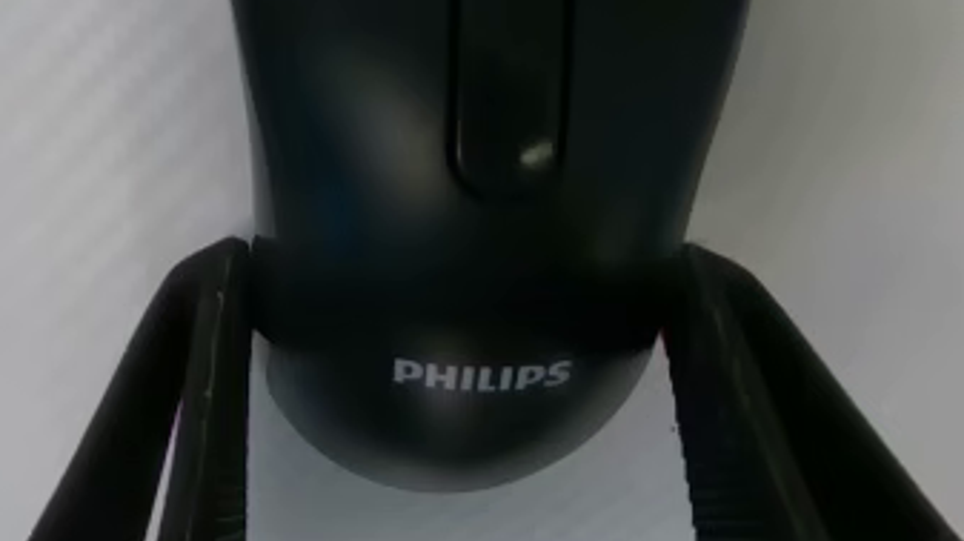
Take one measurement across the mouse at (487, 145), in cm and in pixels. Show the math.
Physical size ~ 5.1 cm
Endpoints: (250, 145), (707, 145)
Apparent size = 707 - 250 = 457 px
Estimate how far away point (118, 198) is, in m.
0.130
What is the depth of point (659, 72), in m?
0.094
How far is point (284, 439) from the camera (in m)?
0.148
